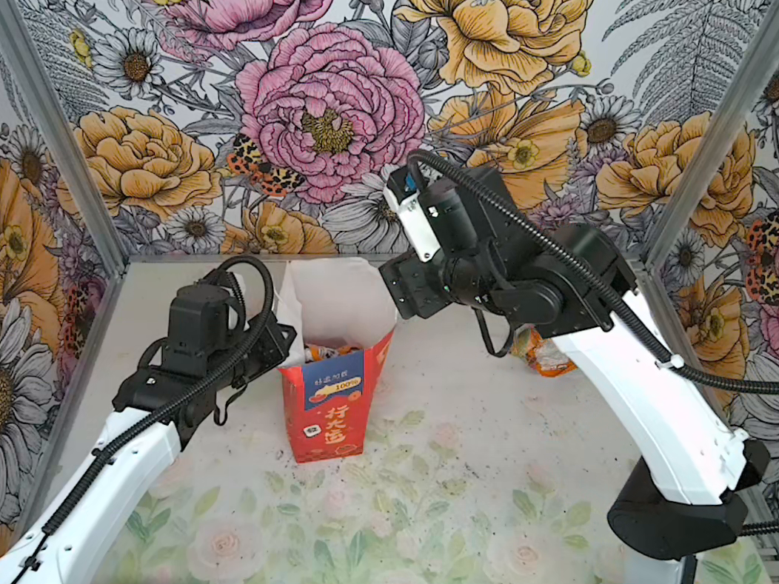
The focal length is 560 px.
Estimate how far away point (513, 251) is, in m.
0.46
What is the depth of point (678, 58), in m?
0.94
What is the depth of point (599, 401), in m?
1.01
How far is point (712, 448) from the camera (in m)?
0.44
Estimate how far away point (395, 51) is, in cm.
93.5
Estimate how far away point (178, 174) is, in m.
1.11
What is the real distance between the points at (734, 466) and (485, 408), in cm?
56.5
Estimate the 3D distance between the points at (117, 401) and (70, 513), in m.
0.12
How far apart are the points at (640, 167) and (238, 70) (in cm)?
78.2
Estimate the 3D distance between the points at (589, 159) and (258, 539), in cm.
90.7
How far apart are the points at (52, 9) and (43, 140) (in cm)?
22.1
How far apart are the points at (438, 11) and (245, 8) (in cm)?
30.3
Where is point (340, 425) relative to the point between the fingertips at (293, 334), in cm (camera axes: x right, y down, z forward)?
6.4, 14.1, 5.4
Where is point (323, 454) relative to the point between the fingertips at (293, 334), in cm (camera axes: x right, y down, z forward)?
3.5, 19.6, 9.8
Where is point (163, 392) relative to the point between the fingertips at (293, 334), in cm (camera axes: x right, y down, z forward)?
-9.8, 4.7, -24.5
